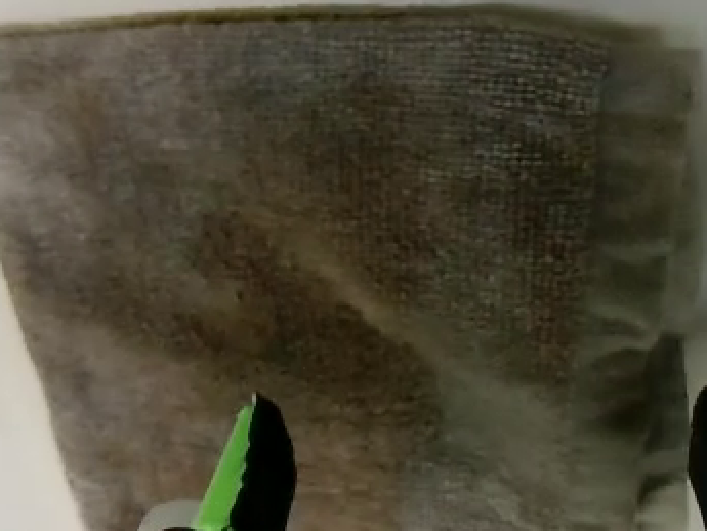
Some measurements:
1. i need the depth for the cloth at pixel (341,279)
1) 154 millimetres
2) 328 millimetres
1) 154 millimetres
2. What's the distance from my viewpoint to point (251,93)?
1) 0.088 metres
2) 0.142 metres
2) 0.142 metres
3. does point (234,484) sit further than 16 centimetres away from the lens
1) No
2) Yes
1) No
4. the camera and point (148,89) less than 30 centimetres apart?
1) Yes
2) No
1) Yes
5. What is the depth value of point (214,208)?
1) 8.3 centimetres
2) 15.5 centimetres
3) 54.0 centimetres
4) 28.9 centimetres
2) 15.5 centimetres
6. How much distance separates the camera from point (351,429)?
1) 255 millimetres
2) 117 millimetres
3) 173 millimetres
3) 173 millimetres
